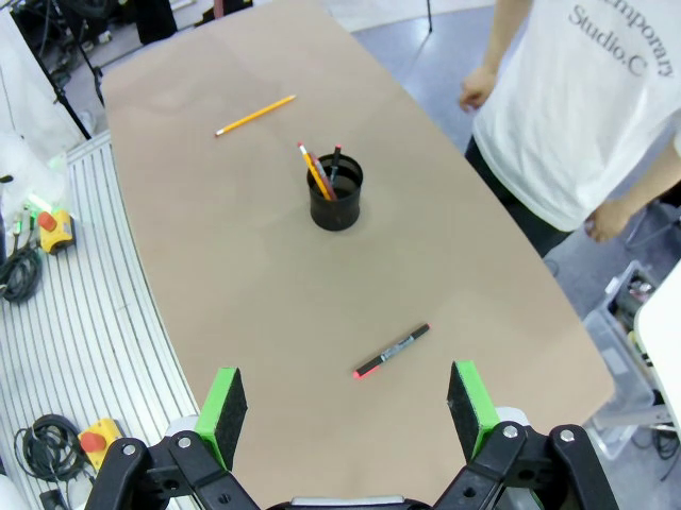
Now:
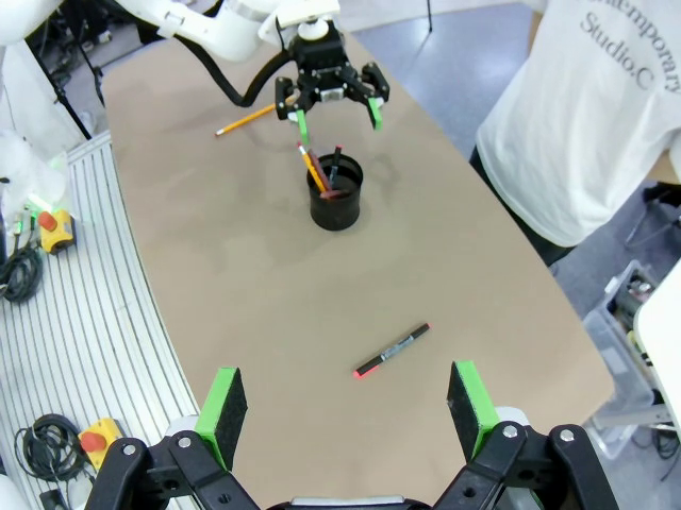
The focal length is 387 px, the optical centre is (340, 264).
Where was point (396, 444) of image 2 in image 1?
[396, 445]
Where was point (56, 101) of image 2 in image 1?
[56, 101]
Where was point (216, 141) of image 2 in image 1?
[216, 141]
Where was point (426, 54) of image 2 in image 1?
[425, 55]
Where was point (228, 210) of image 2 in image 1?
[228, 211]
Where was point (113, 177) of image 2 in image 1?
[113, 178]
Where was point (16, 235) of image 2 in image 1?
[15, 235]
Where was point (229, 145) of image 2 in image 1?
[228, 145]
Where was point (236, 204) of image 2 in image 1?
[236, 204]
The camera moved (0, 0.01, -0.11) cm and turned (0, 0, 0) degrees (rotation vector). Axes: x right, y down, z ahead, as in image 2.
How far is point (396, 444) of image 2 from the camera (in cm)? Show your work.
Match in image 1: (396, 445)
Lens distortion: too large to triangulate
Depth ≈ 50.5 cm
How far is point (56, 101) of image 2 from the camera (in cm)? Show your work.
Match in image 1: (56, 101)
Lens distortion: too large to triangulate
Depth ≈ 93.4 cm
